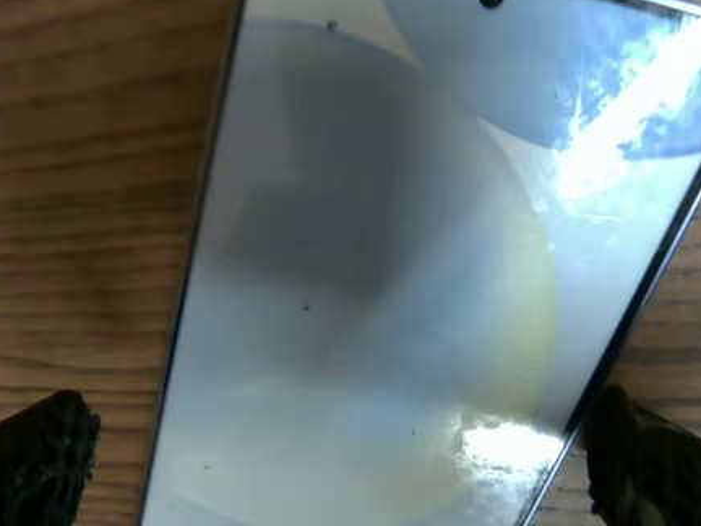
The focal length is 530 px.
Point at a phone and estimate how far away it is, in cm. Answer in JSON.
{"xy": [482, 104], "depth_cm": 8.1}
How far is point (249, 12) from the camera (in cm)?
8.5
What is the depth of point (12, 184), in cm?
11.1
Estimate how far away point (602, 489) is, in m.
0.096
